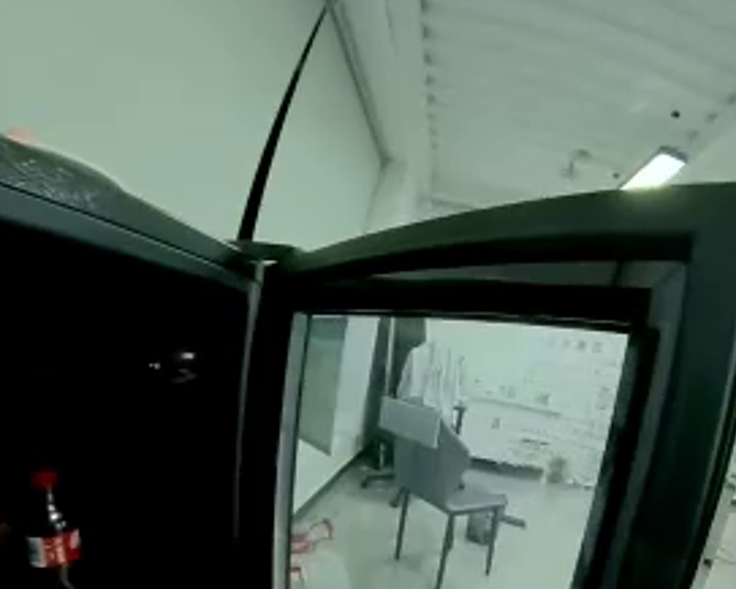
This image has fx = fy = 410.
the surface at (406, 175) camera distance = 3.7m
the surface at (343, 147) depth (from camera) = 2.7m
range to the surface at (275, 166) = 1.9m
